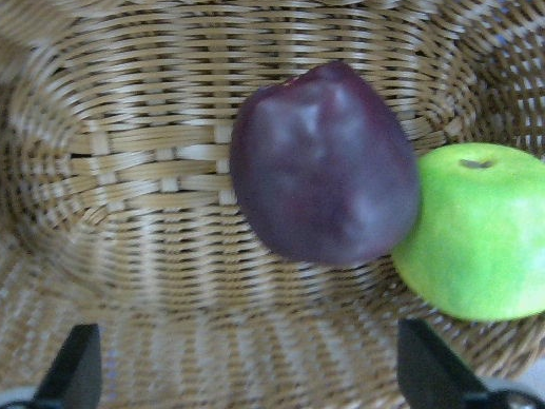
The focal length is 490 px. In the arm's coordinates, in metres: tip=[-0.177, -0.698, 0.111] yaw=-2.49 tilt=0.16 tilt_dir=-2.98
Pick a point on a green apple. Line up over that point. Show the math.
Green apple: pixel (471, 256)
Spot straight below the gripper: (204, 227)
Error right in the image: about 0.110 m
Error up in the image: about 0.002 m
Image right, in the arm's axes = (cos(yaw), sin(yaw)) = (cos(-2.49), sin(-2.49)) = (-0.795, -0.606)
Image up, in the arm's axes = (-sin(yaw), cos(yaw)) = (0.606, -0.795)
Move = error right * image right + error up * image up = 0.110 * (-0.795, -0.606) + 0.002 * (0.606, -0.795) = (-0.086, -0.068) m
New position = tip + move = (-0.177, -0.698) + (-0.086, -0.068) = (-0.263, -0.766) m
Length of the move = sqrt((-0.086)^2 + (-0.068)^2) = 0.110 m
Lined up before the move (within 0.02 m)? 0.110 >= 0.02, so no
